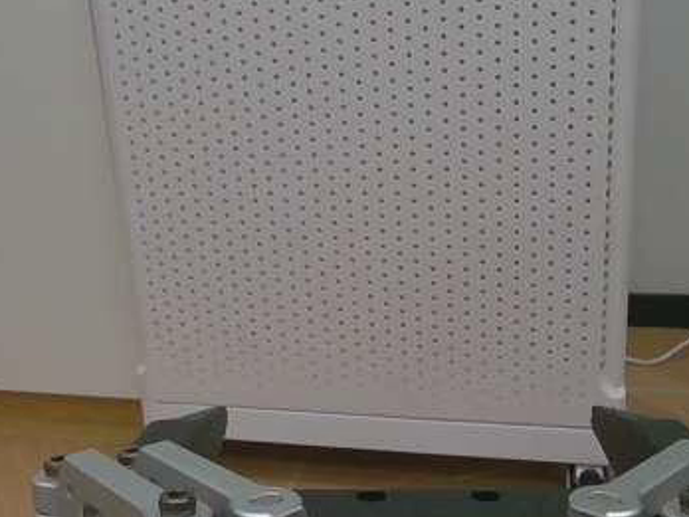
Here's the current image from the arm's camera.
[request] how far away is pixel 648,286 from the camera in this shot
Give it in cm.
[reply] 126.5 centimetres
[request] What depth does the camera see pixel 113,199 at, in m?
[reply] 0.898 metres
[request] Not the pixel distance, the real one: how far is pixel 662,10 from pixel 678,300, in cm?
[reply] 46.0 centimetres
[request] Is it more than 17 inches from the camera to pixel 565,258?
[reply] Yes
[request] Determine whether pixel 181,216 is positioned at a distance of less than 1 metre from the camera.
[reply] Yes
